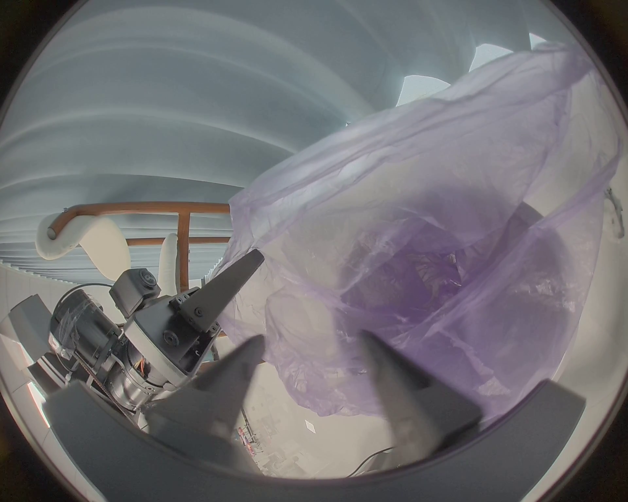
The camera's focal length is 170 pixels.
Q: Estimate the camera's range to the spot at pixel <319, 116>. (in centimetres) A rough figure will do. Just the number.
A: 33
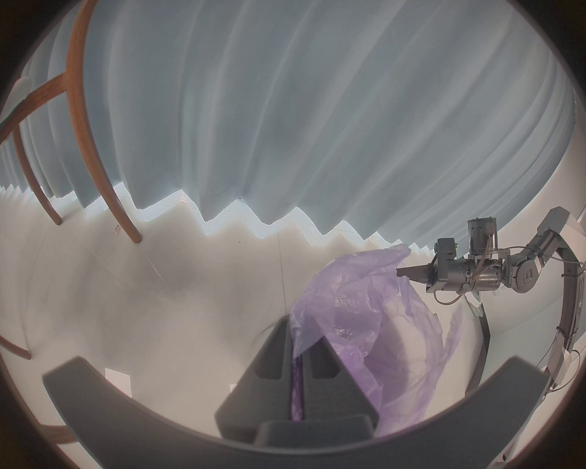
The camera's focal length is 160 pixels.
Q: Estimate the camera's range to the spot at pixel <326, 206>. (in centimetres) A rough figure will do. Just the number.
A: 51
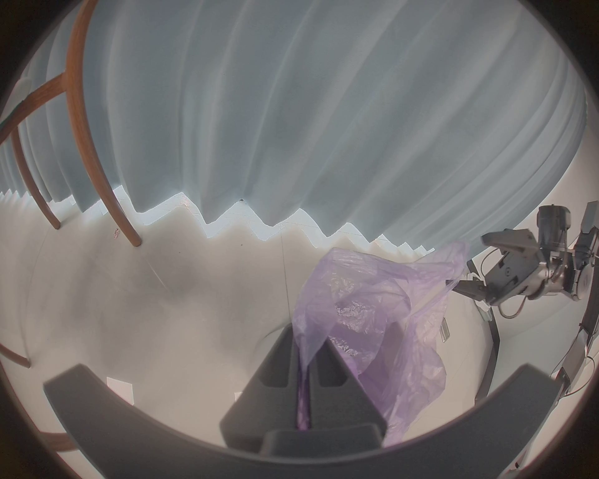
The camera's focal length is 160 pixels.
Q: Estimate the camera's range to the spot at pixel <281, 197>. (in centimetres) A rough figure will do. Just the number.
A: 41
